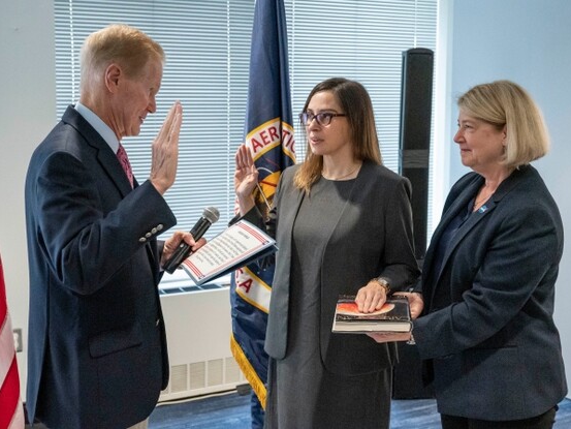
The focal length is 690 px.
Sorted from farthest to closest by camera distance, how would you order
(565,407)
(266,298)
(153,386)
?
(565,407)
(266,298)
(153,386)

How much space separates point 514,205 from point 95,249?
1.04 meters

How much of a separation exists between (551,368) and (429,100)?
1670 mm

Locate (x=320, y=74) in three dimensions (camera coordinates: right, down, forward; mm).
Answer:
(213, -846, 4186)

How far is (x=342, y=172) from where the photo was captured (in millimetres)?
2305

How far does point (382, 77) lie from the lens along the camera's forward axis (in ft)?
14.5

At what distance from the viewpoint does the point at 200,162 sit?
3865 mm

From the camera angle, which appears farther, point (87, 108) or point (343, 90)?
point (343, 90)

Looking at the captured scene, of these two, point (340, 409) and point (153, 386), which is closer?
point (153, 386)

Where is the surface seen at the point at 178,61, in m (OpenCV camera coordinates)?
(-0.58, -0.82, 3.72)

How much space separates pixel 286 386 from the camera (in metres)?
2.27

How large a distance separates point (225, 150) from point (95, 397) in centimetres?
249

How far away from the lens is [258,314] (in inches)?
121

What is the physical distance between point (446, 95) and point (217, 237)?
2899 mm

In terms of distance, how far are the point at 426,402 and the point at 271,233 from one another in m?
1.79

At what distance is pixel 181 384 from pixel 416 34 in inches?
104

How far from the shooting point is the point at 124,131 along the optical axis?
166 centimetres

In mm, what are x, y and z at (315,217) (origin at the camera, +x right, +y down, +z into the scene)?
(98, 10, 2247)

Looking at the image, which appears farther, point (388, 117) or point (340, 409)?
point (388, 117)

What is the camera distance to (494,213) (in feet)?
5.93

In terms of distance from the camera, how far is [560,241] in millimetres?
1764

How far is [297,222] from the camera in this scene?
227cm

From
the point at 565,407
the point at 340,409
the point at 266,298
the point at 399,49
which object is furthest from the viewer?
the point at 399,49
